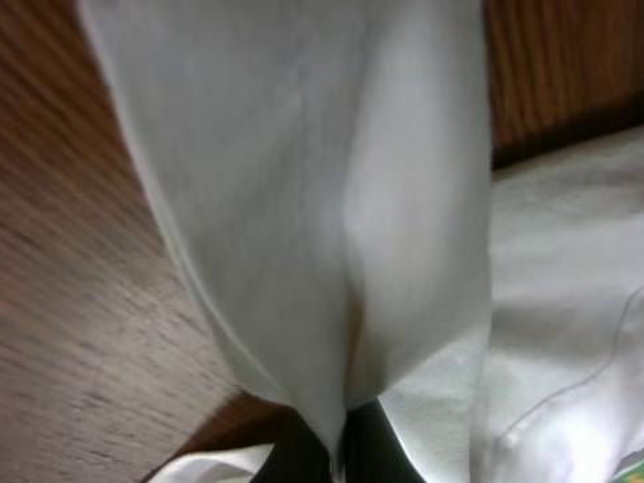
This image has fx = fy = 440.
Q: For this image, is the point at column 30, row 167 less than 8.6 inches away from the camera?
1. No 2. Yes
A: 2. Yes
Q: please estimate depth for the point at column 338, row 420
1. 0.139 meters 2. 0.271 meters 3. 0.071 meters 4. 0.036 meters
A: 3. 0.071 meters
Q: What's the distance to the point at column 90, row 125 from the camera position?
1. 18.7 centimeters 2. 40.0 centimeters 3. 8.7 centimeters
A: 3. 8.7 centimeters
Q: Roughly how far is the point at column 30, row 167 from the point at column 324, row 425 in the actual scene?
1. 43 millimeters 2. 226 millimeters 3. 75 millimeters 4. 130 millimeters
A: 3. 75 millimeters
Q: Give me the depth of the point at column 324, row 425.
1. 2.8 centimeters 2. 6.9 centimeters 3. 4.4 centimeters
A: 2. 6.9 centimeters
